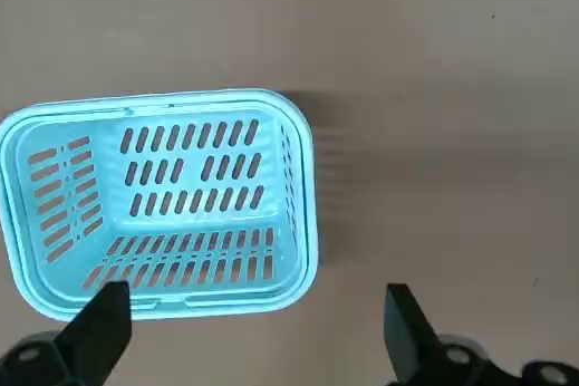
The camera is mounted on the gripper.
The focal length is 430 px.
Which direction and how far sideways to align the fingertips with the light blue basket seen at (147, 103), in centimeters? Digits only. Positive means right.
-12.7
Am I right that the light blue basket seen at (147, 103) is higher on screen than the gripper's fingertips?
yes
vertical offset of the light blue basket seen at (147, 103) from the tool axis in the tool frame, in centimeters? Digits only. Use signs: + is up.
6.2
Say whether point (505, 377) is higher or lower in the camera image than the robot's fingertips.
lower
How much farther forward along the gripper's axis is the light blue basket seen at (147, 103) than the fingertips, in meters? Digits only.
0.270
